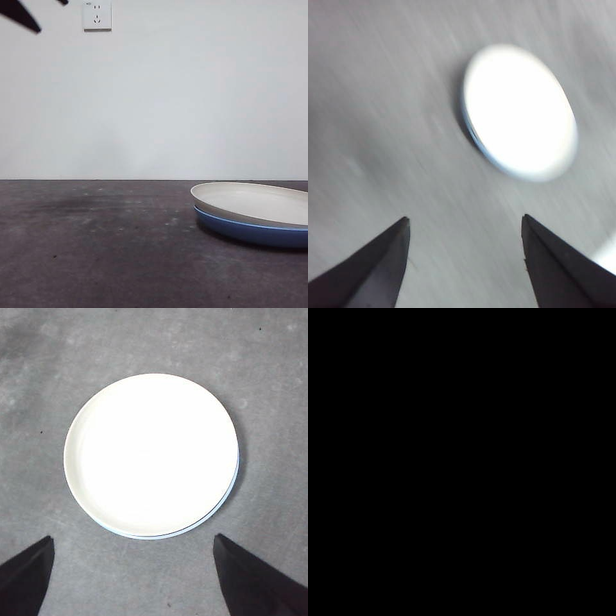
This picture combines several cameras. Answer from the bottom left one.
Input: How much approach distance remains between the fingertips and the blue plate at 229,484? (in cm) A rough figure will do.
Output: 20
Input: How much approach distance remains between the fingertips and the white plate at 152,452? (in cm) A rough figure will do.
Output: 27
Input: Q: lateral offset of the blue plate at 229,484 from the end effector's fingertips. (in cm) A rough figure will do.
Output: right: 10
